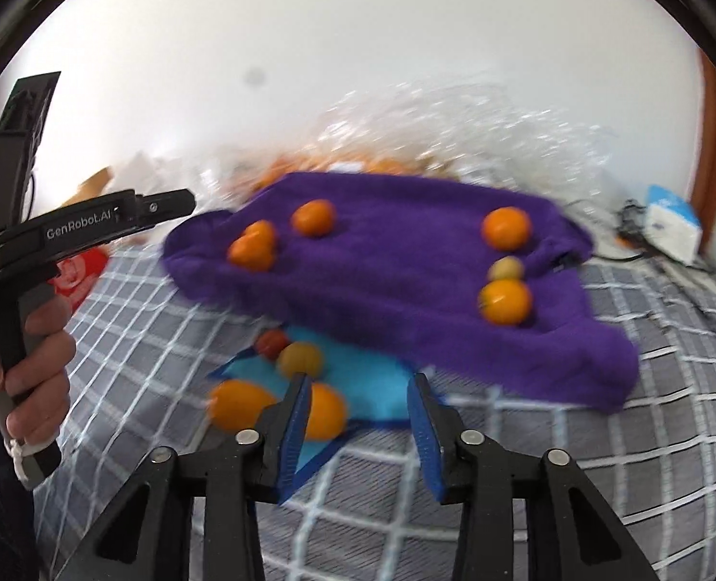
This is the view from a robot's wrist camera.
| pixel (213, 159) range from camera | 0.388 meters |
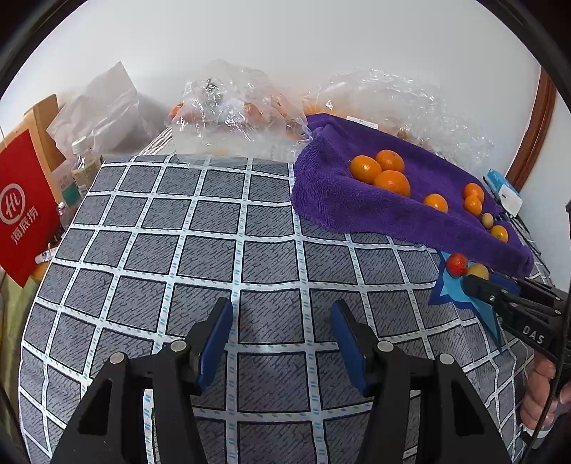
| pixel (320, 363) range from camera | 0.104 meters |
